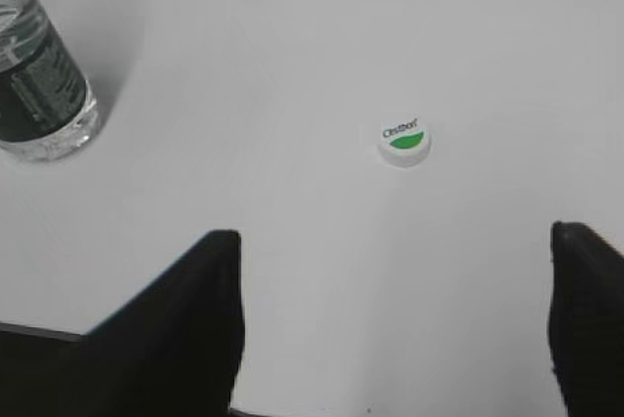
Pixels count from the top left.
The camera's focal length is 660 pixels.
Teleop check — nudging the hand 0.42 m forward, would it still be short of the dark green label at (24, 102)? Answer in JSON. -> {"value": false}
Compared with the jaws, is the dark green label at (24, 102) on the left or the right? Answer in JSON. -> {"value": "left"}
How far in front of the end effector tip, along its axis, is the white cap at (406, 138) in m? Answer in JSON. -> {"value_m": 0.245}
